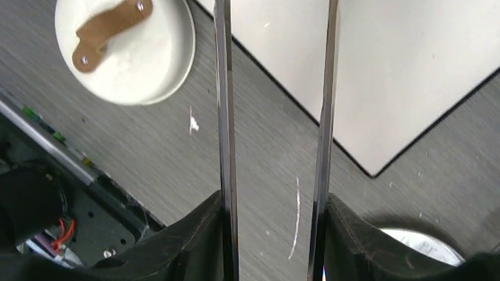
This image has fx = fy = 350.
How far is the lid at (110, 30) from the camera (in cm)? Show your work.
Physical size ≈ 10.5 cm
Opposite edges: (56, 30), (194, 30)
Size in the image = 194 − 56 = 138 px
Depth = focal length × physical size ÷ size in the image = 350 × 10.5 ÷ 138 = 26.6 cm
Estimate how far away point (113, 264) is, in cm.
7.1
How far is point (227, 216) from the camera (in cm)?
13.2
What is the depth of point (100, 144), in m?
0.32
